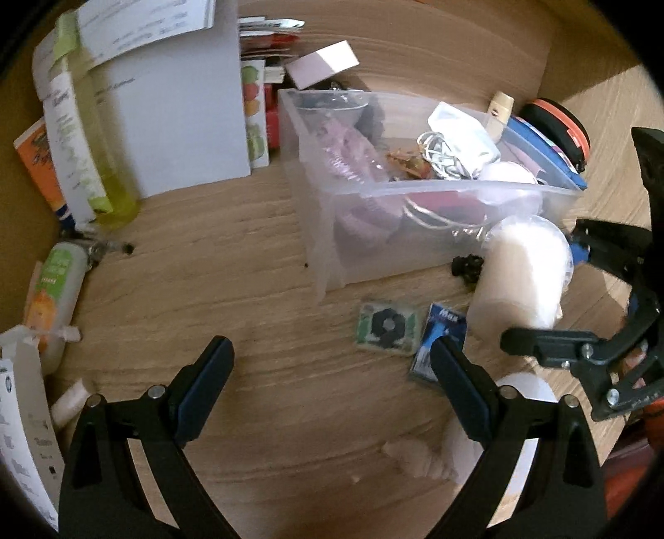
### hey which is further back, the spot at pixel (125, 227) or the spot at pixel (311, 415)
The spot at pixel (125, 227).

### Estimate depth: the spot at pixel (256, 301). Round it.
14 centimetres.

### Find the depth of the spot at pixel (518, 111). Round it.
33 centimetres.

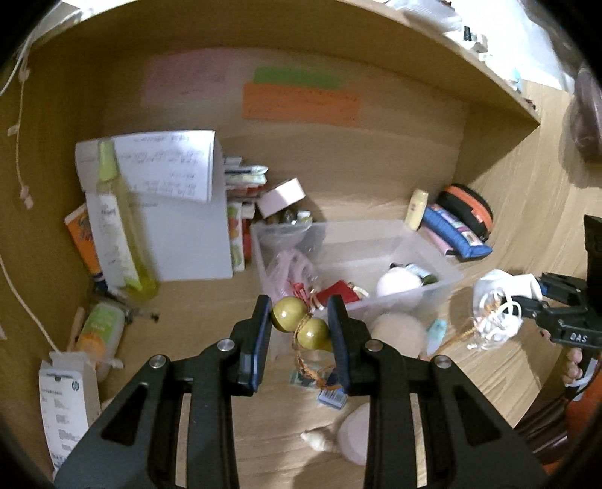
### hey which is further back, the spot at pixel (146, 114) or the spot at pixel (475, 246)
The spot at pixel (475, 246).

### Estimate depth: the spot at pixel (270, 410). Round it.
18 centimetres.

### Find the depth of the spot at pixel (439, 137). Round it.
43 centimetres.

